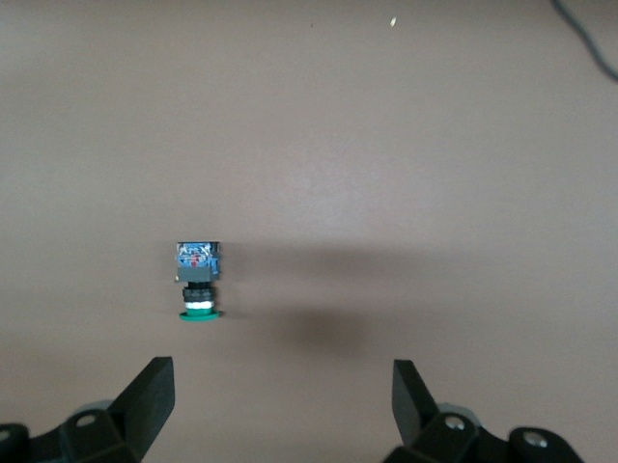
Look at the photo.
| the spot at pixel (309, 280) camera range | 38.3 cm |
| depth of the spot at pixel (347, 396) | 38.4 cm |
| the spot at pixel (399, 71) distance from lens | 36.8 cm |
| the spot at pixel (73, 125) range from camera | 39.6 cm |
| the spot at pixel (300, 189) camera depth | 38.0 cm |
